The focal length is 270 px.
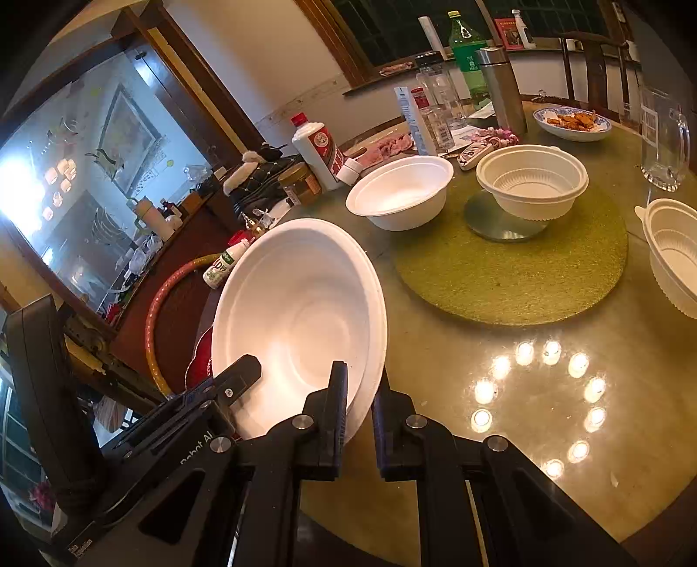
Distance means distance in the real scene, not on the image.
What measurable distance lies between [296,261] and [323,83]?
1.767m

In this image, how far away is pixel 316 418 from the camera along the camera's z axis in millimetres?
82

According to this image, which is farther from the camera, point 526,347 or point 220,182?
point 220,182

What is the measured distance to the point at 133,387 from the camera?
34.07 inches

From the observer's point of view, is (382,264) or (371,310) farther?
(382,264)

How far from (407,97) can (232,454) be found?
18.22 inches

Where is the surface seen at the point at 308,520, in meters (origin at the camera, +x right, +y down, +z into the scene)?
(-0.048, 0.220, 0.199)

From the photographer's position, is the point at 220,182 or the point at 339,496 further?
the point at 220,182

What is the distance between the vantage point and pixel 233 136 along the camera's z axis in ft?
4.566

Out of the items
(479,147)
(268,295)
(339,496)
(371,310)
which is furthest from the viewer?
(479,147)

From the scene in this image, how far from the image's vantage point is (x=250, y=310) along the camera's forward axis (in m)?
0.179

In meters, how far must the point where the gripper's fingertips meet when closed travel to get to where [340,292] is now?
0.054

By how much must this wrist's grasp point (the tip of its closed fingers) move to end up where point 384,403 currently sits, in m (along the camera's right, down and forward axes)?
(0.009, 0.000, -0.040)

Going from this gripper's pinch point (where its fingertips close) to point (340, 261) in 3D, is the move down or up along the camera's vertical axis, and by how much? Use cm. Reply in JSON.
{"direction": "up", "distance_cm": 5.7}

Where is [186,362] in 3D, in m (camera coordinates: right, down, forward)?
(-0.782, 0.287, 1.036)

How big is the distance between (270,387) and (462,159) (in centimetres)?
43.2

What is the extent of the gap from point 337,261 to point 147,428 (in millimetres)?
164

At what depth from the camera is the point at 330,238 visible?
0.132m

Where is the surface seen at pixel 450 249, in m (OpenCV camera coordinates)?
(0.113, -0.061, 0.303)

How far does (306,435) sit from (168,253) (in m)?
1.355

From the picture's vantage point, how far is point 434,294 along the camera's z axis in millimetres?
276

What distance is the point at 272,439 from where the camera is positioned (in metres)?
0.067

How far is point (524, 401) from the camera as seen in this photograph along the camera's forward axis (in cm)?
18.7

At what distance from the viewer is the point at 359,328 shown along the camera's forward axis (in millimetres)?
152

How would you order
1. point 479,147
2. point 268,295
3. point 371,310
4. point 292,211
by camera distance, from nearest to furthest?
point 371,310, point 268,295, point 479,147, point 292,211

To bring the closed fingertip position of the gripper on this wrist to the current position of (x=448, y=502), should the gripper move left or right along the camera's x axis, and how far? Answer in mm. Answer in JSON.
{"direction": "right", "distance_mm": 20}

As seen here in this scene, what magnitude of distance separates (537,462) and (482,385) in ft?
0.300
